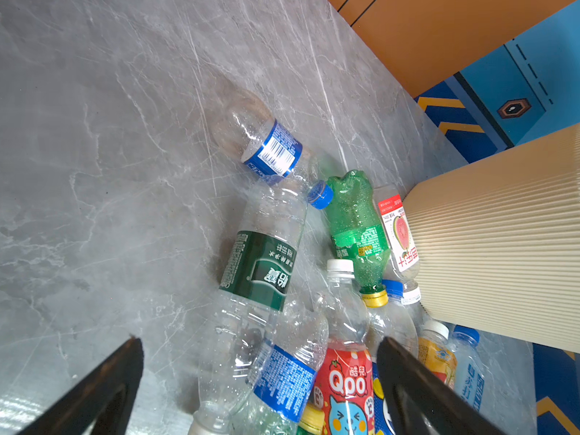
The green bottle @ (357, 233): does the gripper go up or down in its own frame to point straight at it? Down
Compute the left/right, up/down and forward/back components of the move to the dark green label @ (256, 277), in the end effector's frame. Left: 2 mm / down: 53 mm / forward: 104 mm
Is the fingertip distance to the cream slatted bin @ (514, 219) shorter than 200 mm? No
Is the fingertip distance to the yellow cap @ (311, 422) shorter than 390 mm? Yes
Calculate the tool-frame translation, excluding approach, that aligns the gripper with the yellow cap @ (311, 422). Right: 49 mm / down: 180 mm
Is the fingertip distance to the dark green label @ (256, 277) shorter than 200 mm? Yes
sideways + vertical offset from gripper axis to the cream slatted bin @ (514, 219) Right: 282 mm / down: 39 mm
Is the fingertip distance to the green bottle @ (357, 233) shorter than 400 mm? Yes
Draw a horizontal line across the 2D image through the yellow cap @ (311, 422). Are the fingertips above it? Yes
